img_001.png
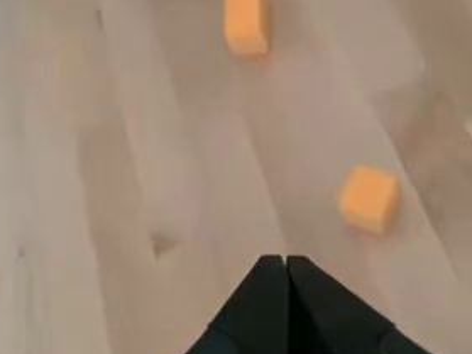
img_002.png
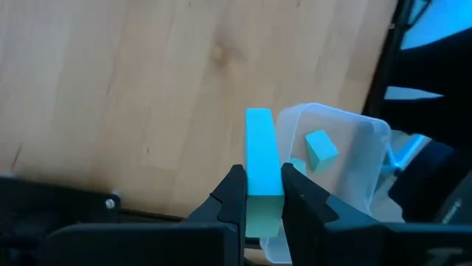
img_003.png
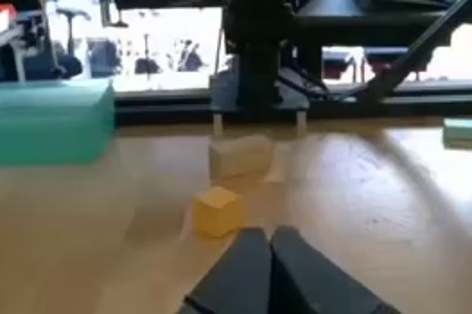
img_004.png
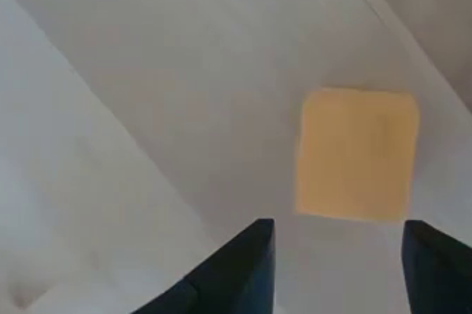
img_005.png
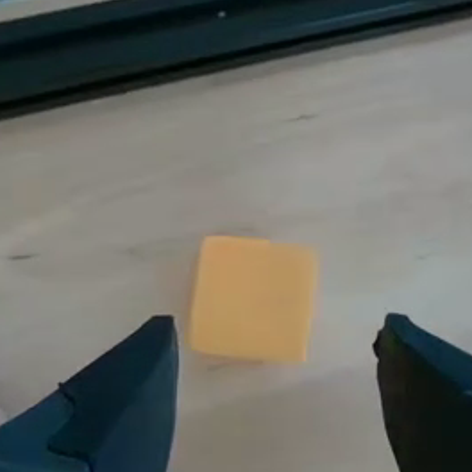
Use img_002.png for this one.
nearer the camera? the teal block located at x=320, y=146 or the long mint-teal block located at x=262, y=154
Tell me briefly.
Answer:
The closer one is the long mint-teal block.
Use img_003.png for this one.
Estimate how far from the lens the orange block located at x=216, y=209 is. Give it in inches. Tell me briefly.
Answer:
Its depth is about 18.9 inches.
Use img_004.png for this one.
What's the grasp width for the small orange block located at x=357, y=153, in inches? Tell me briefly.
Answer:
Close to 1.2 inches.
